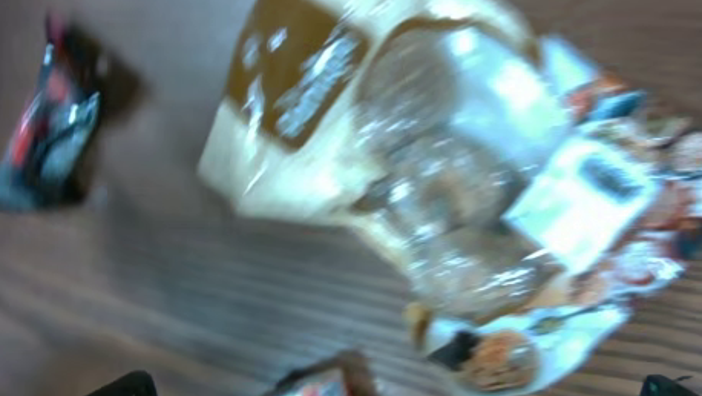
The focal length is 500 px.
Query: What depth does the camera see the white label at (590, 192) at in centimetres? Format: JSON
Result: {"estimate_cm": 19.9}
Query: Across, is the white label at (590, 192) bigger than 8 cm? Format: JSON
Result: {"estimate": false}
